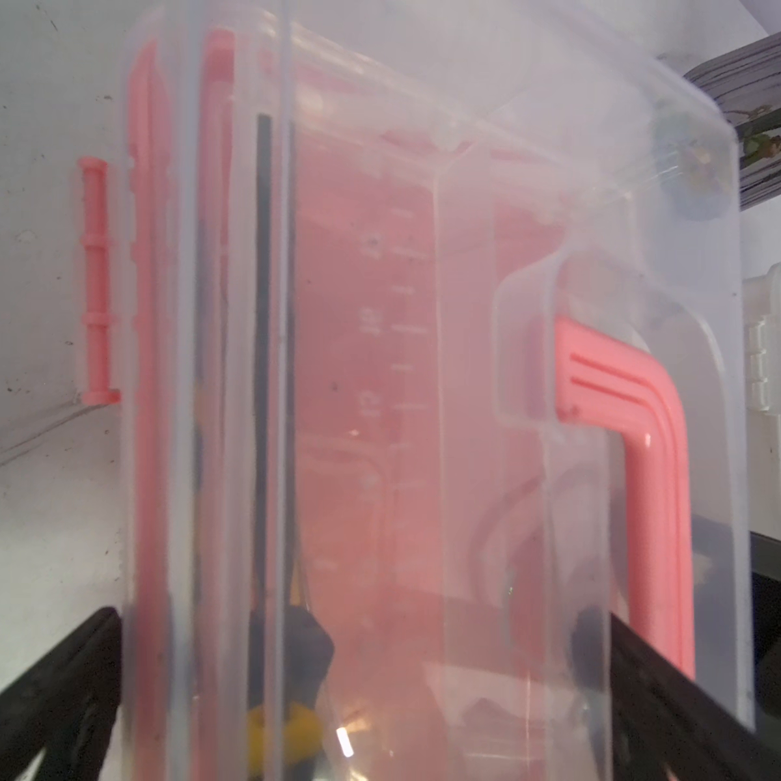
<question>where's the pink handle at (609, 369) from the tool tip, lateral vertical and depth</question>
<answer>right: 5.4 cm, up: 4.9 cm and forward: 2.2 cm</answer>
